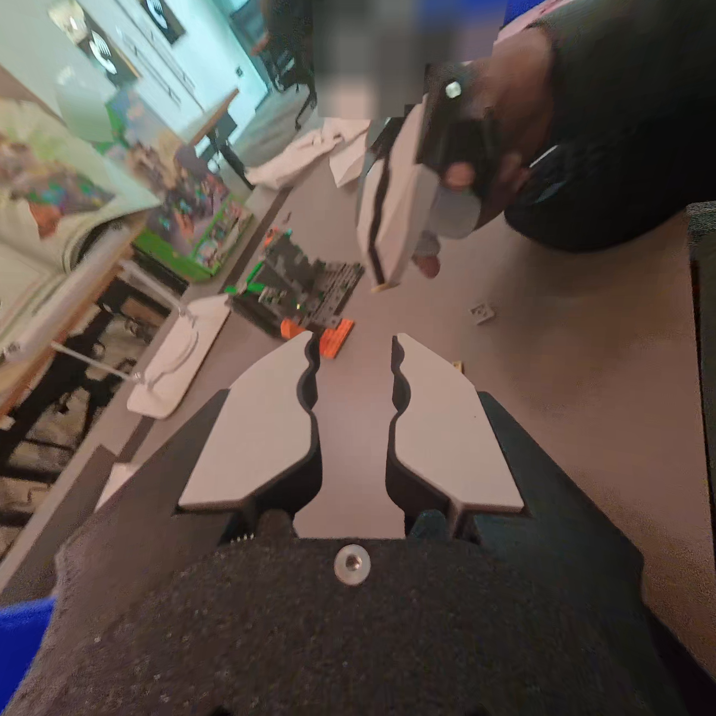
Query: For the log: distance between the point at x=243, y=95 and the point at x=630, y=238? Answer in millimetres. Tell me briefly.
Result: 6601 millimetres
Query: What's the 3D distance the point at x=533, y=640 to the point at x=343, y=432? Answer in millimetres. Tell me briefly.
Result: ~236 millimetres
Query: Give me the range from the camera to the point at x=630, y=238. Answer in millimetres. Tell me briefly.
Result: It's roughly 227 millimetres from the lens.
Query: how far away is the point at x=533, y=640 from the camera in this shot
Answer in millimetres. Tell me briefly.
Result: 42 millimetres.
